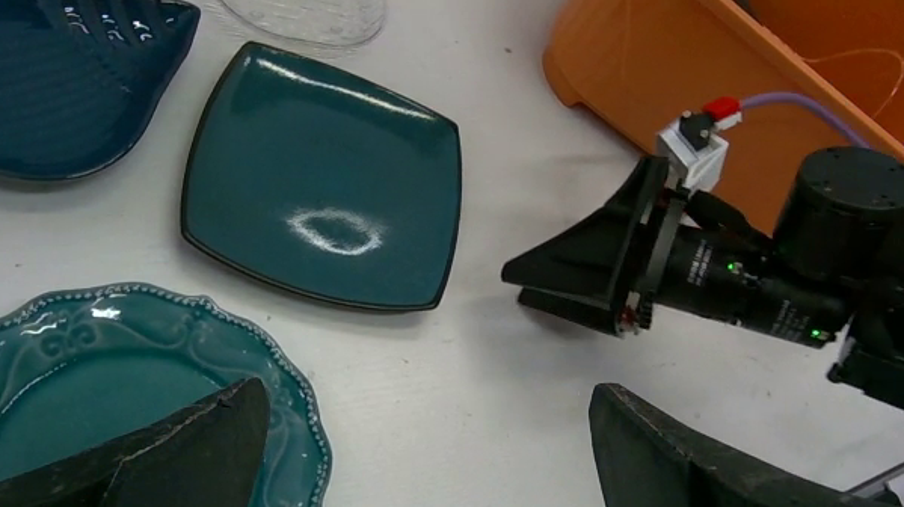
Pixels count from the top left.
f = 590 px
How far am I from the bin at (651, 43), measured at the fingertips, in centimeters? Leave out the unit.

43.9

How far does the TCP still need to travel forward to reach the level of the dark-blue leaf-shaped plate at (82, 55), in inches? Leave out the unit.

10.7

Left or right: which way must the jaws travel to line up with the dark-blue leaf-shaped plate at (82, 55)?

left

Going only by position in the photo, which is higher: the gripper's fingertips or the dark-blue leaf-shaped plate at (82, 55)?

the dark-blue leaf-shaped plate at (82, 55)

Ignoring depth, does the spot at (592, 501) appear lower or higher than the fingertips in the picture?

lower

